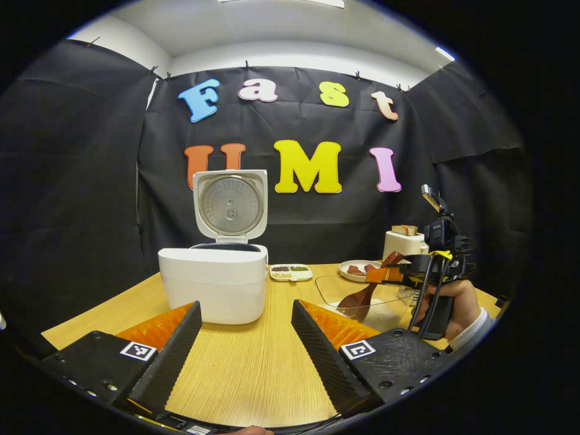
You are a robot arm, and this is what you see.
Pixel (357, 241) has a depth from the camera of 103.1 centimeters.
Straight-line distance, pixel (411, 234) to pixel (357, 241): 36.8 centimeters.
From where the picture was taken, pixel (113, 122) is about 53.3 centimeters away.
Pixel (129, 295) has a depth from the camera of 39.5 centimeters.
